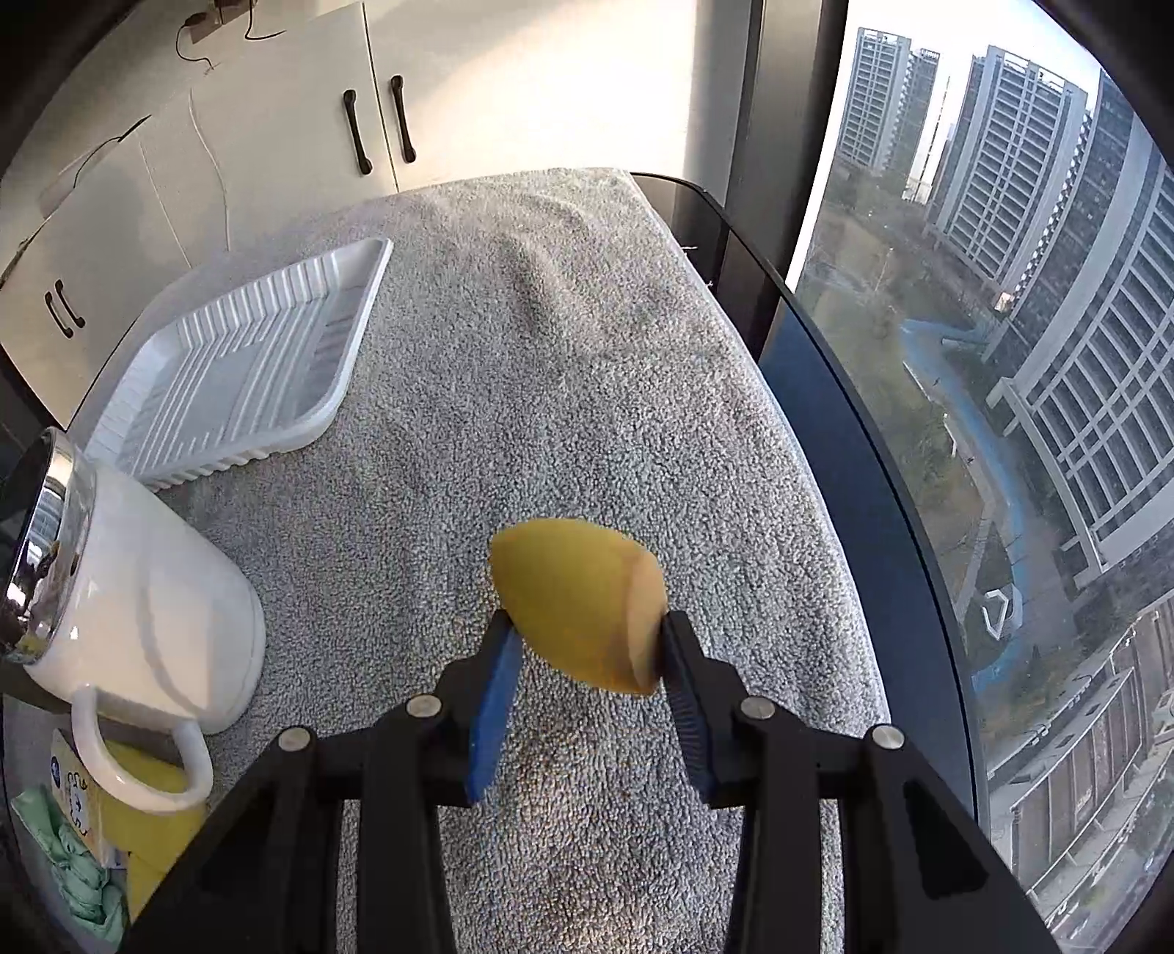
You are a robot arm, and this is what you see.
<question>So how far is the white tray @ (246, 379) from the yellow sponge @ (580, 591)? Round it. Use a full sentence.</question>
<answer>The yellow sponge @ (580, 591) lies at a distance from the white tray @ (246, 379) of about 28 cm.</answer>
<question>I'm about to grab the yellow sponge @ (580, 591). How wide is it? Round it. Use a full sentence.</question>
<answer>Side to side, the width of the yellow sponge @ (580, 591) is about 4 cm.</answer>
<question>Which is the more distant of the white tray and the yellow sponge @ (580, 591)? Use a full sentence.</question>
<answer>Ranking the white tray and the yellow sponge @ (580, 591) by depth, the farther comes out as the white tray.</answer>
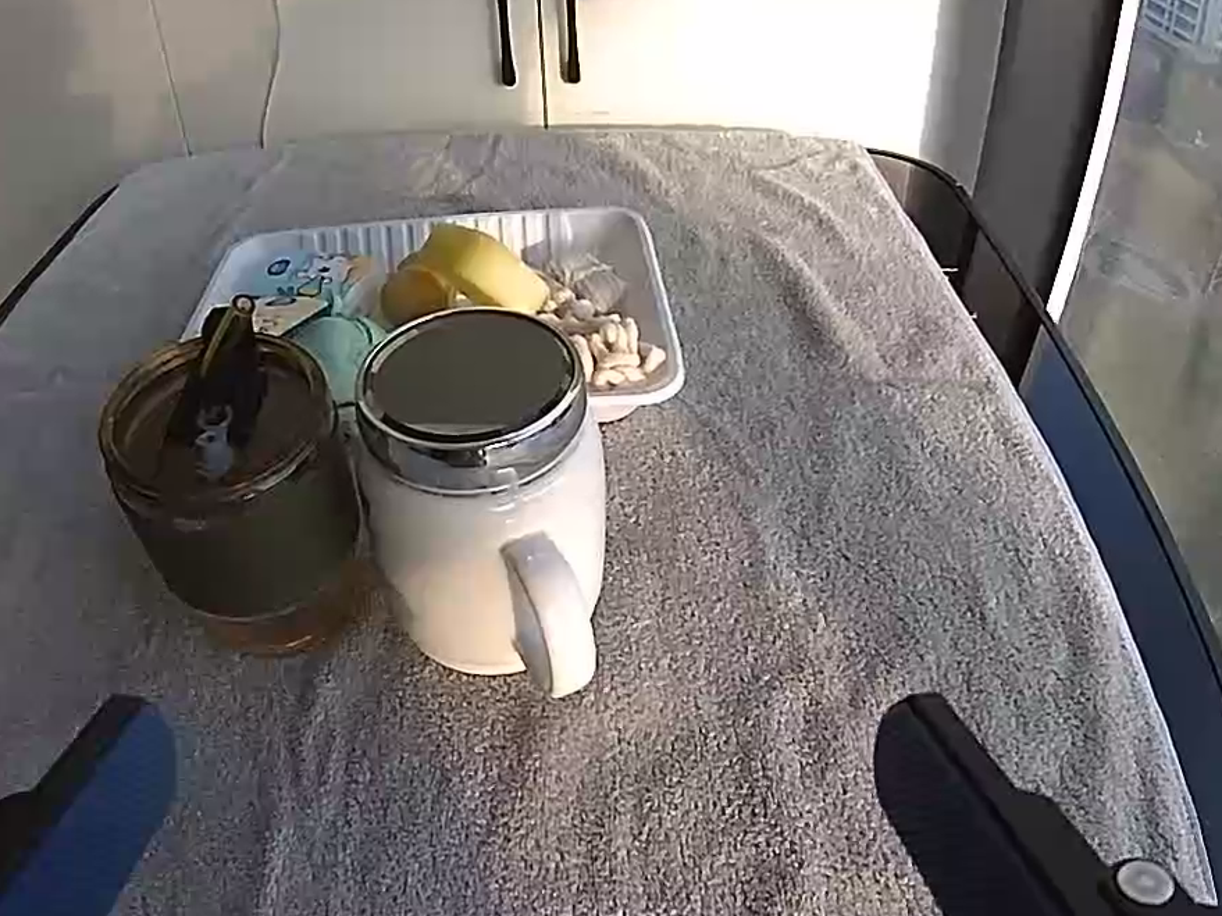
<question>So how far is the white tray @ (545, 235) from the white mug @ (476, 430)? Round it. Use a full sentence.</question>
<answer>The white mug @ (476, 430) lies at a distance from the white tray @ (545, 235) of about 31 cm.</answer>
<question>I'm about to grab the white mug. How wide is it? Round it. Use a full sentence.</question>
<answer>Side to side, the width of the white mug is about 8 cm.</answer>
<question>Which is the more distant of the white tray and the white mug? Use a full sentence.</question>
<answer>Ranking the white tray and the white mug by depth, the farther comes out as the white tray.</answer>
